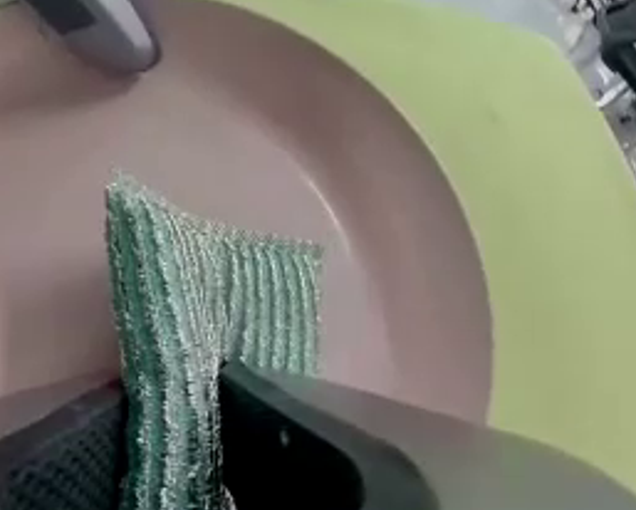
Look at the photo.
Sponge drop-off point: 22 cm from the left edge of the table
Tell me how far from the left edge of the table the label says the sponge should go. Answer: The label says the sponge should go 22 cm from the left edge of the table.
Guess how far the green scrubber at [186, 288] is from the lens. Measure in inches. Say it as you would aloud. Answer: four inches
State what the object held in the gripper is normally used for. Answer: It is normally used for scrubbing dishes and cookware clean.
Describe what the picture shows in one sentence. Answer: A dark gripper holds a striped green scrubbing sponge over a round pinkish dish that rests on a light green surface.
What distance is pixel [149, 285] from the camera at? Measure in inches. Say it as you would aloud. Answer: four inches
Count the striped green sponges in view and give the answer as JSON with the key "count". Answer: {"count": 1}
